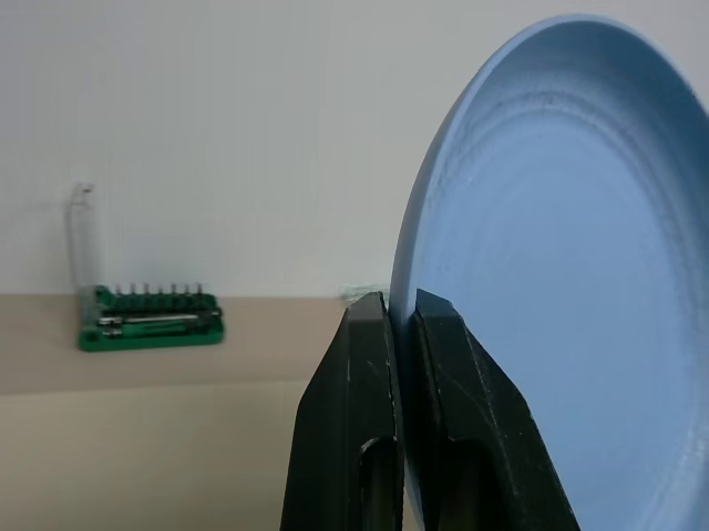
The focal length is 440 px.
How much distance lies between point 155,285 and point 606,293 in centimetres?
54.2

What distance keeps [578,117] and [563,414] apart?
0.329ft

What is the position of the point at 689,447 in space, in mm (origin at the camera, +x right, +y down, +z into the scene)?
(130, 70, 169)

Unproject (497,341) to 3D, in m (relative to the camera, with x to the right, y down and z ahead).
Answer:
(0.041, 0.021, 0.127)

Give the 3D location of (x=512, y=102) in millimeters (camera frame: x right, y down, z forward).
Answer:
(47, -50, 131)

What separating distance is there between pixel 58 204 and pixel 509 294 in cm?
53.0

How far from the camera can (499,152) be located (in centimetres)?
13.1

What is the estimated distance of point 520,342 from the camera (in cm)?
13.1

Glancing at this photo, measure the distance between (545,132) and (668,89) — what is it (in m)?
0.055

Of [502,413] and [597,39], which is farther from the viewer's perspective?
[597,39]

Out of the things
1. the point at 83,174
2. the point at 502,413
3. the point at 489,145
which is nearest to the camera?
the point at 502,413

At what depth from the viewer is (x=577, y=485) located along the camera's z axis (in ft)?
0.457

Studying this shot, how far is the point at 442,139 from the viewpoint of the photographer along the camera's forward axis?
9.8cm

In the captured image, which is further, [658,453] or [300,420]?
[658,453]

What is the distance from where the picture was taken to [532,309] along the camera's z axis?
136 mm

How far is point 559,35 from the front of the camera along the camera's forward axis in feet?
0.407

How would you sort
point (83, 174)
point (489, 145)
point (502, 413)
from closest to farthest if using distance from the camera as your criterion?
point (502, 413)
point (489, 145)
point (83, 174)

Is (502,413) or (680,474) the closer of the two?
(502,413)

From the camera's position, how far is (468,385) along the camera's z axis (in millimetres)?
66

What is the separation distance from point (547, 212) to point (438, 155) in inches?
2.63

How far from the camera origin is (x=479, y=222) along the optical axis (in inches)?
5.01

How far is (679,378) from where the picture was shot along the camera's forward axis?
0.575 ft

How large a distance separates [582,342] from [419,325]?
0.097 m
